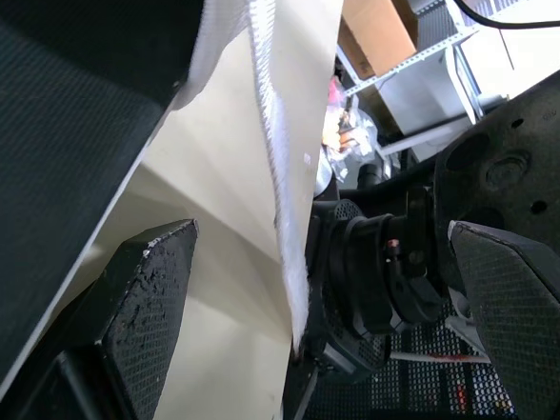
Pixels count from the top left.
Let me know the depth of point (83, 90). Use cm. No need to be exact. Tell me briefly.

The depth of point (83, 90) is 7 cm.

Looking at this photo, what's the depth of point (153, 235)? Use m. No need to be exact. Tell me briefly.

Along the camera's viewing axis, point (153, 235) is 0.08 m out.

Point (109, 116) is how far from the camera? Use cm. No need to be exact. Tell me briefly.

Along the camera's viewing axis, point (109, 116) is 7 cm out.

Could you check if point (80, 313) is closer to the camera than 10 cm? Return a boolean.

true

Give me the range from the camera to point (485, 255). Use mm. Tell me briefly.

The range from the camera to point (485, 255) is 84 mm.

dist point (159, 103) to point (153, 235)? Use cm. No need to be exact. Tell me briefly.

From point (159, 103) to point (153, 235) it is 3 cm.

